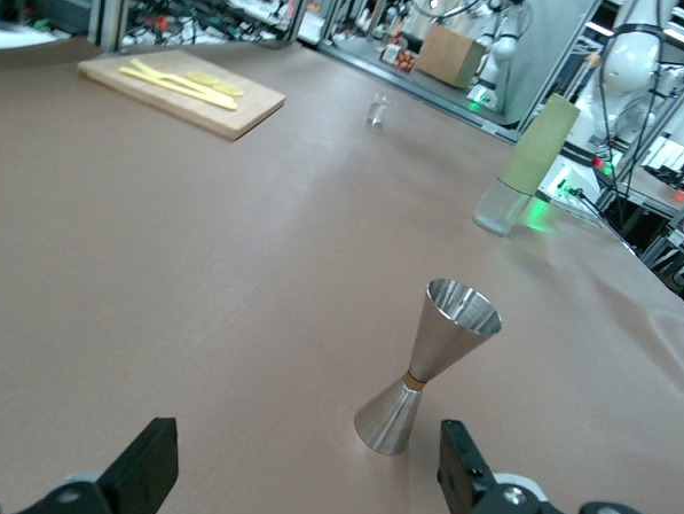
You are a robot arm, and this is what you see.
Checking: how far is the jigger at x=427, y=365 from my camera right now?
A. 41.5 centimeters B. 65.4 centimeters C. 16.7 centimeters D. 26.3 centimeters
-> D
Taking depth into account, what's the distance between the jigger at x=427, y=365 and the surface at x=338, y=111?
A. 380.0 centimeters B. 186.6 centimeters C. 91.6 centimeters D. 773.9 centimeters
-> C
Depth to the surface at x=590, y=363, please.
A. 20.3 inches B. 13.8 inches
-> A
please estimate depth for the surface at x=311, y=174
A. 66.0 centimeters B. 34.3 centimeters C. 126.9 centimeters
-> A
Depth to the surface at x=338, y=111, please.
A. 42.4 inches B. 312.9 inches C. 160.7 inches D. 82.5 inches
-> A
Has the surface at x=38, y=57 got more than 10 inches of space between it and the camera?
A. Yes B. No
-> A
